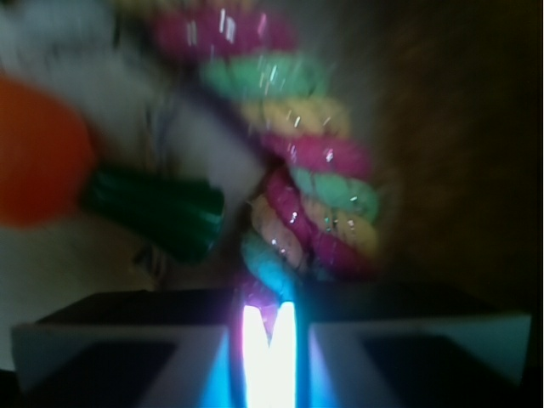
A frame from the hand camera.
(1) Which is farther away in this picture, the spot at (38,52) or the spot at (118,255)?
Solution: the spot at (118,255)
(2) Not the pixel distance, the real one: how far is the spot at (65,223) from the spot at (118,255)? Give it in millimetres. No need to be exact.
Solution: roughly 18 millimeters
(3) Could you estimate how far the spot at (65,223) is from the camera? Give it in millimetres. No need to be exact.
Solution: roughly 79 millimeters
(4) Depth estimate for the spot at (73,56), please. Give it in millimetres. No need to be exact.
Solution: roughly 68 millimeters
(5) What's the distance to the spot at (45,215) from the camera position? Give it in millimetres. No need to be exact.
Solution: roughly 63 millimeters
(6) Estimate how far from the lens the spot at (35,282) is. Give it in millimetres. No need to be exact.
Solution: roughly 80 millimeters
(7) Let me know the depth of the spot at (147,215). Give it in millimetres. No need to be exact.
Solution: roughly 71 millimeters
